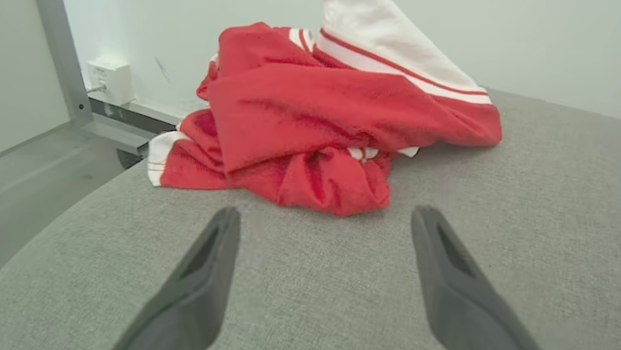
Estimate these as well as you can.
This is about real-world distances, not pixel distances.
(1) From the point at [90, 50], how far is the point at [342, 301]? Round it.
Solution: Estimated: 99 centimetres.
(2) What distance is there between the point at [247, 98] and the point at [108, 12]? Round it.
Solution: Around 83 centimetres, point to point.
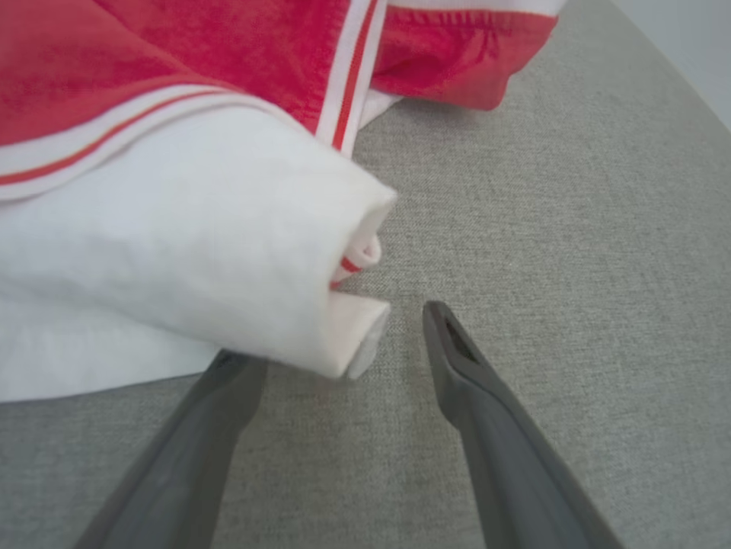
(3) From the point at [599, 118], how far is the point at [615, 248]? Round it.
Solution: Estimated: 8 centimetres.
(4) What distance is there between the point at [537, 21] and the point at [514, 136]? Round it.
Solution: Around 5 centimetres, point to point.
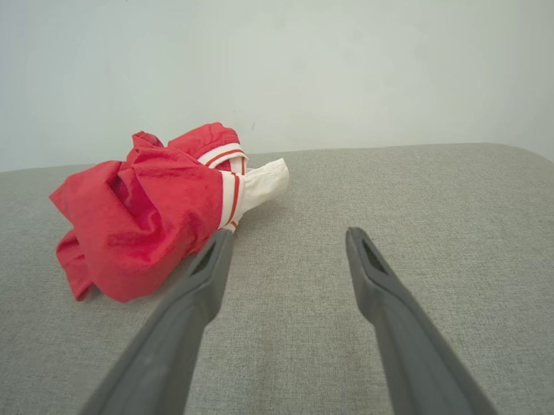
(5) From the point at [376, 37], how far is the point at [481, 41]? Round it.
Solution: Estimated: 19 centimetres.
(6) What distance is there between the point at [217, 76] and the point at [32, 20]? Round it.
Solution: Around 36 centimetres, point to point.
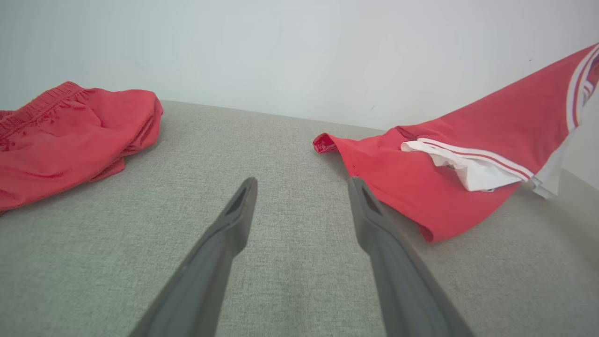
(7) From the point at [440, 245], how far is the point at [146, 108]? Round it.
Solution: Estimated: 34 centimetres.
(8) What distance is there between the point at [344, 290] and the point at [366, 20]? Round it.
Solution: Around 55 centimetres, point to point.
